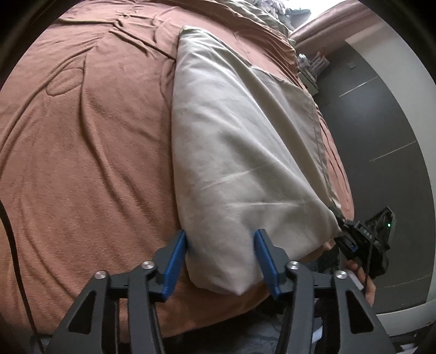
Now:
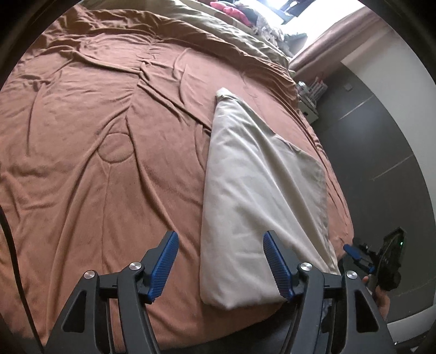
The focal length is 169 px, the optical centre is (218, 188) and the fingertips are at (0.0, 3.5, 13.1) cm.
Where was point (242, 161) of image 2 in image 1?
[217, 82]
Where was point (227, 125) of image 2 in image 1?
[192, 50]
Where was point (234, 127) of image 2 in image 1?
[201, 51]
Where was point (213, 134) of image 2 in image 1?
[178, 62]
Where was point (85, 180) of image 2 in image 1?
[24, 116]
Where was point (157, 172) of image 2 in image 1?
[102, 100]
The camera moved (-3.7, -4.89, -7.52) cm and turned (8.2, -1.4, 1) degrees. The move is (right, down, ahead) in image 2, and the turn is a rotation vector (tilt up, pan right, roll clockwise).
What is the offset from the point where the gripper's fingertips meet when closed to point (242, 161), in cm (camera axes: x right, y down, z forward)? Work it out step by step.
Match in image 1: (217, 82)
Lens distortion: too large to triangulate
Depth: about 24.7 cm
Right of the camera: about 3.6 cm
Down from the camera: about -4.1 cm
Offset = (right, down, depth) - fingertips = (3.6, -4.1, 24.7) - (0.0, 3.5, 13.1) = (3.6, -7.6, 11.6) cm
Would the fingertips close on that exact spot? no
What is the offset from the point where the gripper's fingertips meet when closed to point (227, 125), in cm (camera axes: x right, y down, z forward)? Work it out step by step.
Match in image 1: (192, 50)
Lens distortion: too large to triangulate
Depth: about 28.0 cm
Right of the camera: about 1.6 cm
Down from the camera: about -11.0 cm
Offset = (right, down, depth) - fingertips = (1.6, -11.0, 28.0) - (0.0, 3.5, 13.1) = (1.6, -14.5, 14.9) cm
Would the fingertips close on that exact spot? no
